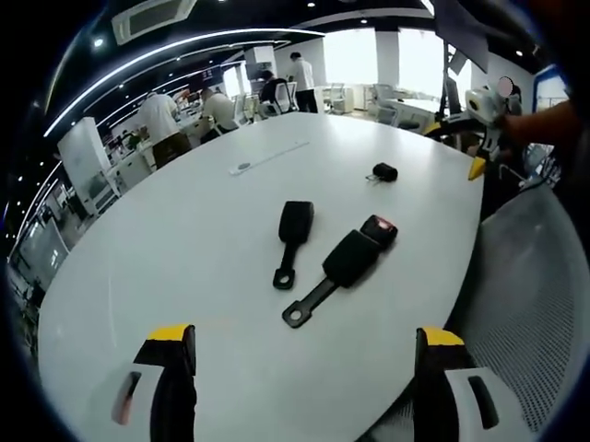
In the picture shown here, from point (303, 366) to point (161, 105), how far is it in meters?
2.58

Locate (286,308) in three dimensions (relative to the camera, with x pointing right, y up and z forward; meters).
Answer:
(-0.023, -0.094, 0.234)

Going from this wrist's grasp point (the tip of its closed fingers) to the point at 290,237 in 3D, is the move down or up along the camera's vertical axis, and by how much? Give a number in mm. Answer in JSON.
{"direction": "up", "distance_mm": 54}

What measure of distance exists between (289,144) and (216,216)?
375 mm

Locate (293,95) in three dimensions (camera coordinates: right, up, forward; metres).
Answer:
(-0.162, 2.145, 2.472)

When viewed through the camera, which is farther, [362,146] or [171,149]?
[171,149]

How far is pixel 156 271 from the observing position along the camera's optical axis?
291 mm

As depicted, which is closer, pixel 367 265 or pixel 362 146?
pixel 367 265

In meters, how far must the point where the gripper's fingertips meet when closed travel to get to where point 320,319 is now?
0.12

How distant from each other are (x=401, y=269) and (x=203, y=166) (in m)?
0.66

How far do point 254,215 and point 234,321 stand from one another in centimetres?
20.3

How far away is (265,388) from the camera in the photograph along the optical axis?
0.16 m

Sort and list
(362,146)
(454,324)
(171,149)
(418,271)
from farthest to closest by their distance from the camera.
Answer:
(171,149)
(362,146)
(418,271)
(454,324)

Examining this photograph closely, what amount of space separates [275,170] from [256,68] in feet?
13.11

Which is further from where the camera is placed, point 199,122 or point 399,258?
point 199,122

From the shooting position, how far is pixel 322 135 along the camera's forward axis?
2.095 ft

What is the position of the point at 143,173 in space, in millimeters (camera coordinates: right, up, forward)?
(-2167, 816, 1883)

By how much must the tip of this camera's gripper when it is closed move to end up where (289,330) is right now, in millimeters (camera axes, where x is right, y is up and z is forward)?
(-20, -56, 98)

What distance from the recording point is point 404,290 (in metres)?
0.23

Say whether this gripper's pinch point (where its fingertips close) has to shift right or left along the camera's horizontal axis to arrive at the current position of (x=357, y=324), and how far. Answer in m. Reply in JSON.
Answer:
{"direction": "right", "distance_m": 0.060}

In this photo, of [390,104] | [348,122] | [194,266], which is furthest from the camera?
[390,104]

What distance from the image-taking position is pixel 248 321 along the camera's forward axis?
0.734 feet

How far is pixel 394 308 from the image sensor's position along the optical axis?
0.705 feet

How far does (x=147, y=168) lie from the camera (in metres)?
1.91

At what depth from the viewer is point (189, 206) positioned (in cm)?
41.9

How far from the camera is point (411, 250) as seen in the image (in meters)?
0.27

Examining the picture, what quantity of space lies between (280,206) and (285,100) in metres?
2.87
